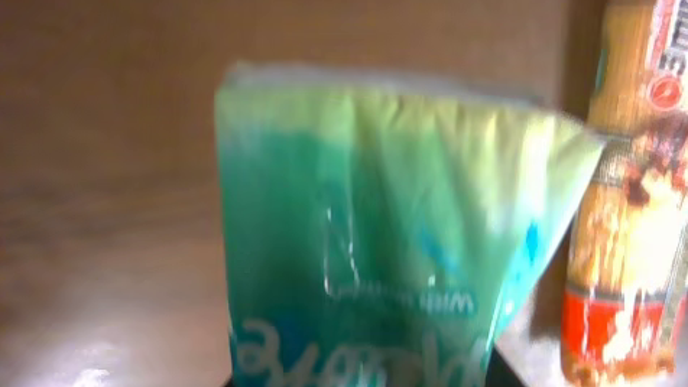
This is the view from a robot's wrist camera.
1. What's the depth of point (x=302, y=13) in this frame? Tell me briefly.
Estimated at 260 mm.
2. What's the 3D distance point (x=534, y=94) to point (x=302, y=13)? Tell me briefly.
roughly 148 mm
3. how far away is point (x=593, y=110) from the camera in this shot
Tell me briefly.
Maybe 270 mm.
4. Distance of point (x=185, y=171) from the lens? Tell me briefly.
About 281 mm from the camera.
